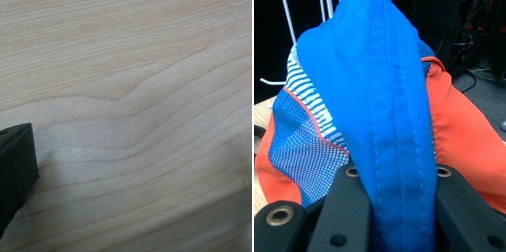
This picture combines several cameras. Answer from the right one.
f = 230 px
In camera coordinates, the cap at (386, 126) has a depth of 0.072 metres.
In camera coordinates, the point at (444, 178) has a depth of 0.078 metres.
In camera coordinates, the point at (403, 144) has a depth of 0.071 metres.
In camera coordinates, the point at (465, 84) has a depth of 1.873 metres.
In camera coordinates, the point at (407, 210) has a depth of 0.067 metres.
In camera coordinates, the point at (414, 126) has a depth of 0.073 metres.
